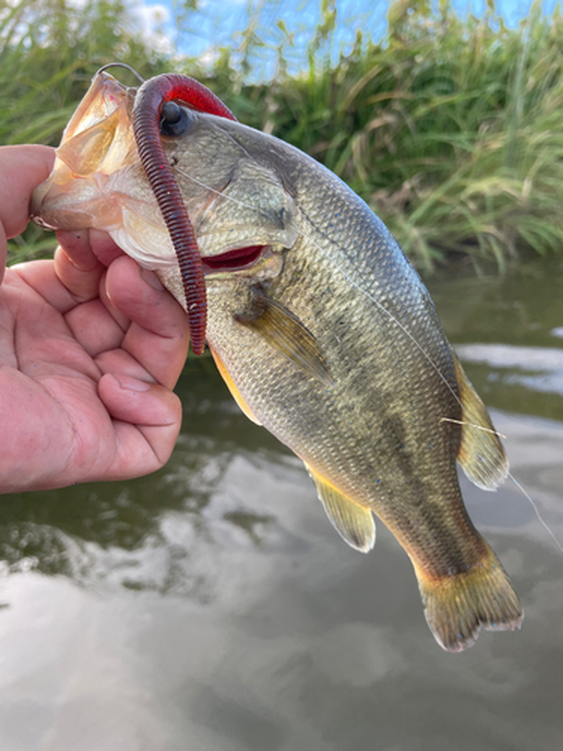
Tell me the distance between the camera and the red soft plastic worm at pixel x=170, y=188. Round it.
24 centimetres
